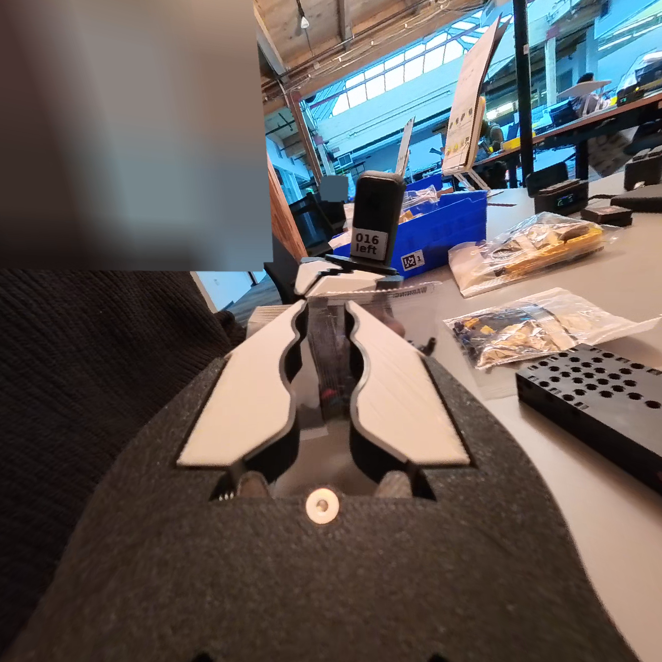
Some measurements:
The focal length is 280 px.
Depth reading at point <248, 480>? (in cm) Digits only.
5.9
Depth order question: does point <658, 328> come after point <550, 139> going away from the camera? Yes or no?
No.
farther from camera: point <434, 608> or point <501, 51>?
point <501, 51>
Is point <591, 326> at a shallower depth than point <341, 563>? Yes or no?
No.
